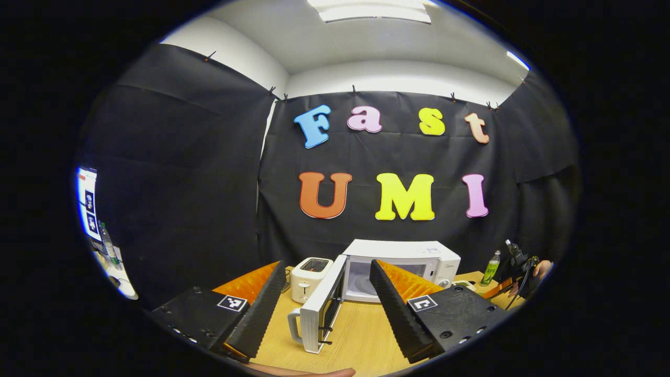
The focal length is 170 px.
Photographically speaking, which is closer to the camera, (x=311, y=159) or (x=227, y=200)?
(x=227, y=200)

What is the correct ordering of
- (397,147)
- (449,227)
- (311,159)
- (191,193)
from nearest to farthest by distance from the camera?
(191,193), (449,227), (397,147), (311,159)

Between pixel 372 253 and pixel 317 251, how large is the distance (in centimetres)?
48.3

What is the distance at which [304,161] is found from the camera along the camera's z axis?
1054 mm

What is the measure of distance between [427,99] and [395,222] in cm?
102.9

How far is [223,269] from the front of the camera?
2.481ft

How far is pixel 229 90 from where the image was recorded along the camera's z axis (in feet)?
2.39

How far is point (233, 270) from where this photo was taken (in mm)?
813

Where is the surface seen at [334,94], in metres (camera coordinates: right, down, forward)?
(0.008, -0.841, 1.094)

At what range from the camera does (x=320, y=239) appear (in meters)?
0.94

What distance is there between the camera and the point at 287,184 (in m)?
1.04

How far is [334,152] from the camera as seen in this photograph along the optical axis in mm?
1027

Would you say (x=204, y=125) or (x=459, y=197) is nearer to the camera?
(x=204, y=125)

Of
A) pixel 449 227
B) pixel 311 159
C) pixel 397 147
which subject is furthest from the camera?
pixel 311 159

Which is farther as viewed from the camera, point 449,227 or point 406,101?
point 406,101

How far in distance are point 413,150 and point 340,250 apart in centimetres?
81.1

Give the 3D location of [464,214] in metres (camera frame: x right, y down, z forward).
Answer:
(0.775, 0.160, 0.761)

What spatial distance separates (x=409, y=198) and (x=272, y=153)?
95.2 cm

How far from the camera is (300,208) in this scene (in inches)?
39.27

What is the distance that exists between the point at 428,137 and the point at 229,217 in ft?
4.44

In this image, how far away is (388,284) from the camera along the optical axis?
9.7 centimetres

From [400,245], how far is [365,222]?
30.9 cm

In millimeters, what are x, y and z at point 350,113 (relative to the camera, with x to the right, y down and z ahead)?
(116, -603, 1043)
